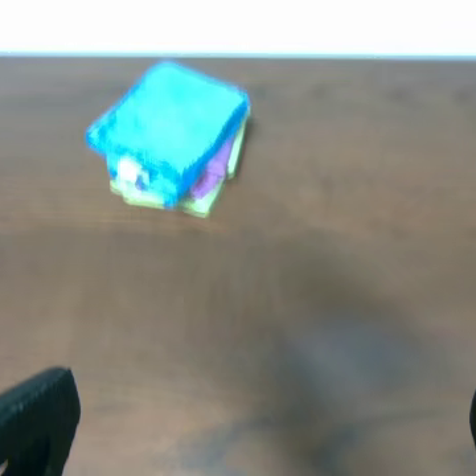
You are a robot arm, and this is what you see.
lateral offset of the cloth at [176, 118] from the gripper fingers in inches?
Roughly 4.2 in to the left for the cloth at [176, 118].
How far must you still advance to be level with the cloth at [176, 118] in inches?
16.5 in or so.
